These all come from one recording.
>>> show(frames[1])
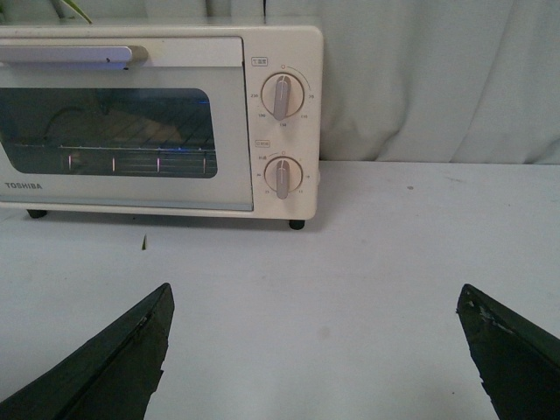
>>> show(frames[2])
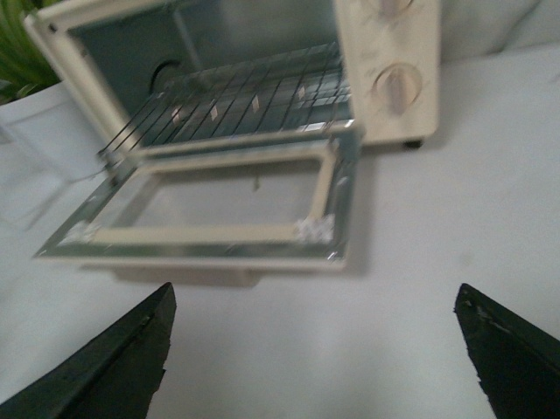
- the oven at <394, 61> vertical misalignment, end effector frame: 3.7 centimeters up
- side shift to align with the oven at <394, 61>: 7.9 centimeters to the right
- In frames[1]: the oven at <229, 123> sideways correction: 5.4 centimeters to the left
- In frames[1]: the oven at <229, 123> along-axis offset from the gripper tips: 23.2 centimeters
